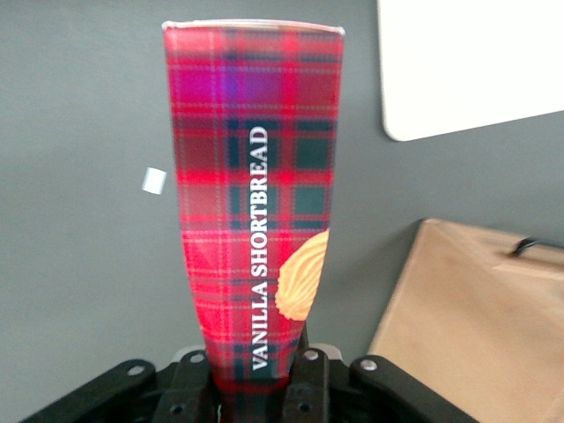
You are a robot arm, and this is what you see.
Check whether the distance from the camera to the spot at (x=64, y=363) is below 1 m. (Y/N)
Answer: Y
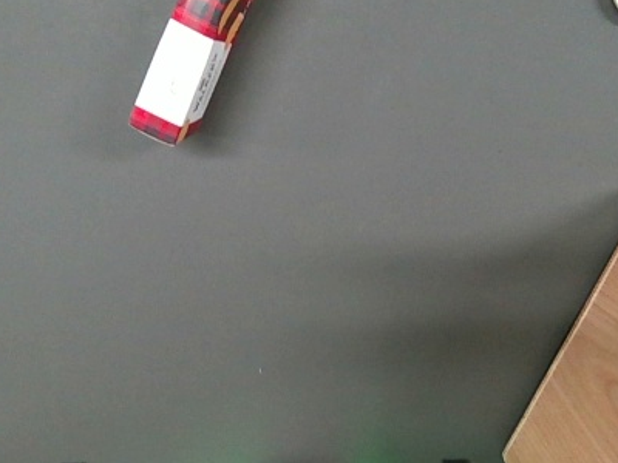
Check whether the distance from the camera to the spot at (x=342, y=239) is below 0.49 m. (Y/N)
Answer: N
